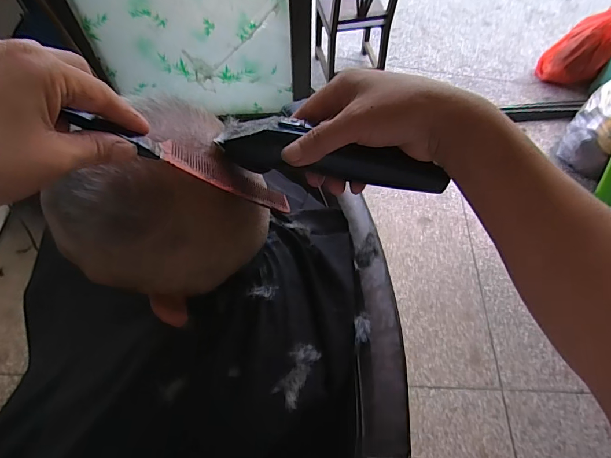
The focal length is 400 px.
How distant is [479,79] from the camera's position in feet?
6.41

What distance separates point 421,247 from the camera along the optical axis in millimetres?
1536

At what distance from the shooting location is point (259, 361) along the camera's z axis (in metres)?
0.42

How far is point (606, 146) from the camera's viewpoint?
1509 mm

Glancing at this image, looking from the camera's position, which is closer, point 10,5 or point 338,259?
point 338,259

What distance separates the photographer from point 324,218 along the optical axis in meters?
0.55

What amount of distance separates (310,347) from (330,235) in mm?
161

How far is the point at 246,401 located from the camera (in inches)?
16.44

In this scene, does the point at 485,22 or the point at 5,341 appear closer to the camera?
the point at 5,341

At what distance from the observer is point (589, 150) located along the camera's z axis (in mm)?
1561

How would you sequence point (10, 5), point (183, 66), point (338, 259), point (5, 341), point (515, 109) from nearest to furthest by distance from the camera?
point (338, 259), point (10, 5), point (5, 341), point (183, 66), point (515, 109)

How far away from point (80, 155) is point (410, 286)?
135.7 centimetres

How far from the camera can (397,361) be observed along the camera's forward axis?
0.49 meters

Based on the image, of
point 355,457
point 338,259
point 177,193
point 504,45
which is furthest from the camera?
point 504,45

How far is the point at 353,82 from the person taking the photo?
10.54 inches

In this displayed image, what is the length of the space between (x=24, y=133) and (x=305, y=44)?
145.6 cm

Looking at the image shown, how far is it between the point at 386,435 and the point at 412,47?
2.09 m

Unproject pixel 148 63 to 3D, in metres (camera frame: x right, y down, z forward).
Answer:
(-0.592, -0.627, 1.495)

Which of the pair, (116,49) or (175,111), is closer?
(175,111)

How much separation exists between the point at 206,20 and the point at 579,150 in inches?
60.01

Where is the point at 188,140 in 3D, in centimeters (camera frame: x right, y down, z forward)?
(-8.4, -6.4, 28.6)

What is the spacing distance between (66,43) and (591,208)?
1.62 m

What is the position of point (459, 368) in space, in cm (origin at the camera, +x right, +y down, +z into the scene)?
(50.7, 46.0, 130.0)
